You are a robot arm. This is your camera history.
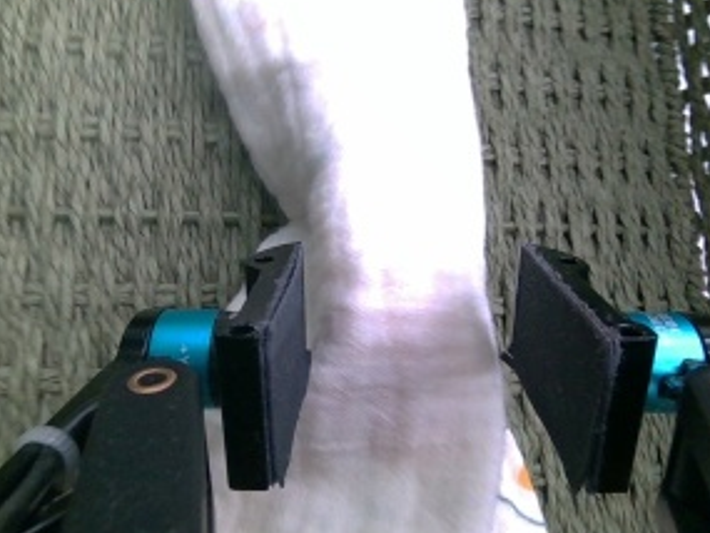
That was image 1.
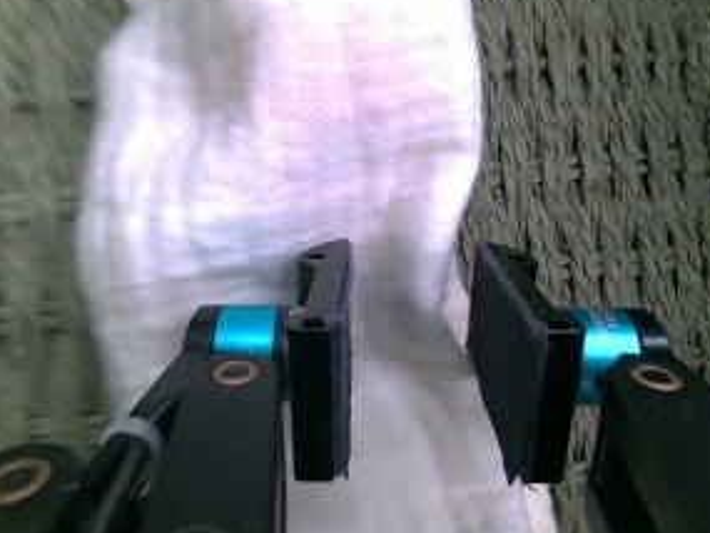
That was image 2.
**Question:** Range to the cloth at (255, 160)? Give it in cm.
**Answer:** Somewhere near 9.2 cm.

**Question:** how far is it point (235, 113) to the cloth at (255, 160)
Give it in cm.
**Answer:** My estimate is 0.9 cm.

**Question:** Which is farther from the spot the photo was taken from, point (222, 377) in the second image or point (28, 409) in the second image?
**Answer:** Point (28, 409) in the second image is more distant.

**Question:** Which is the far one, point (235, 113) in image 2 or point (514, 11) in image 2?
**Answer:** Point (514, 11) in image 2 is further.

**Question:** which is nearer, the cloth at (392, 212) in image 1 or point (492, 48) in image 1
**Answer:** It's the cloth at (392, 212) in image 1.

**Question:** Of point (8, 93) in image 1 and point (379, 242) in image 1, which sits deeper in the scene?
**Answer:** Point (8, 93) in image 1 is further.

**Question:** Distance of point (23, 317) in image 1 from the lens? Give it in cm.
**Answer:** Point (23, 317) in image 1 sits about 13.2 cm away.

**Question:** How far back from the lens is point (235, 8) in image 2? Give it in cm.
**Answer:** It's roughly 10.5 cm from the lens.

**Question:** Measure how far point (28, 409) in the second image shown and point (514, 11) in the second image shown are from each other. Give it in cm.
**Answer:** Roughly 13.7 cm.

